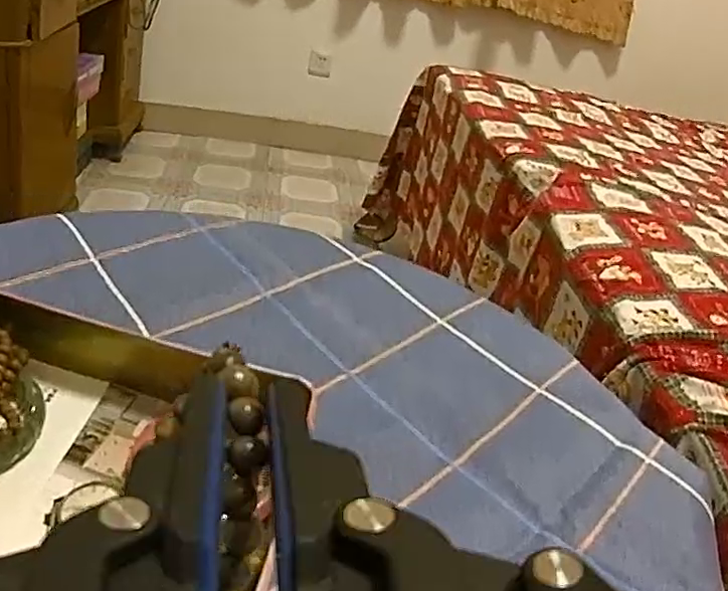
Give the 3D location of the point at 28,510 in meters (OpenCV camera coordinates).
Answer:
(-0.149, 0.104, 0.243)

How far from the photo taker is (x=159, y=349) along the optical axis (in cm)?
30.3

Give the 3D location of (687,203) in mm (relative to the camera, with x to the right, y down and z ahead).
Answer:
(527, -131, 887)

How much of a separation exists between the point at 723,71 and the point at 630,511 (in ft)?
8.983

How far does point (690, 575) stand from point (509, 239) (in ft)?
2.077

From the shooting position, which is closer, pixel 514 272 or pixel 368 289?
pixel 368 289

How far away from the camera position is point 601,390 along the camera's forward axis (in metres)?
0.411

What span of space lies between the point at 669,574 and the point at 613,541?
3.9 centimetres

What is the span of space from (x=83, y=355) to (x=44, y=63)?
1067mm

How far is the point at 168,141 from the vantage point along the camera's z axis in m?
2.190

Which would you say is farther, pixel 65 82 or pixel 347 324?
pixel 65 82

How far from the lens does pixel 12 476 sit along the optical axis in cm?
25.4

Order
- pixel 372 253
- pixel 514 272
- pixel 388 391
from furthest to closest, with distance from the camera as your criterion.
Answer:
pixel 514 272 > pixel 372 253 > pixel 388 391

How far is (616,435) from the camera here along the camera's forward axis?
0.367 meters

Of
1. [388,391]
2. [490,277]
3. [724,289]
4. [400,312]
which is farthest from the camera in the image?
[490,277]

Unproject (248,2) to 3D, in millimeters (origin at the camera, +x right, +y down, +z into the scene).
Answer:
(-391, -1069, 2044)

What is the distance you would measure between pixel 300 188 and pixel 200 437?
204.1 centimetres

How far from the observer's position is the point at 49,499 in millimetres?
252

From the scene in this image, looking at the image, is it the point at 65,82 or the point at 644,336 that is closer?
the point at 644,336

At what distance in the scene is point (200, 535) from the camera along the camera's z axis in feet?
0.232

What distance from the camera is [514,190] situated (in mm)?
864

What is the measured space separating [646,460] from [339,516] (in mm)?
335

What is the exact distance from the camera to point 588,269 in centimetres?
63.3
